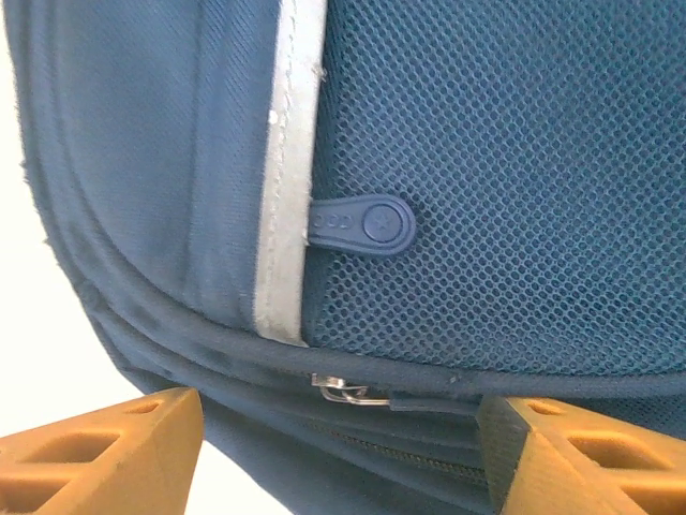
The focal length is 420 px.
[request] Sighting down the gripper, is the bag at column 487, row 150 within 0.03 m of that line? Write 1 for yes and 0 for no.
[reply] 0
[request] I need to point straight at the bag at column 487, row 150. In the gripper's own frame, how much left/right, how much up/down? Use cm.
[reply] Go 2.8 cm to the right and 5.4 cm up.
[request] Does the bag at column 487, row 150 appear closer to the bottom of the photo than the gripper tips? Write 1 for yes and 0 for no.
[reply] 0.
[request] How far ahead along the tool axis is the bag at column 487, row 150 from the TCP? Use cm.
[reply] The bag at column 487, row 150 is 1.4 cm ahead.
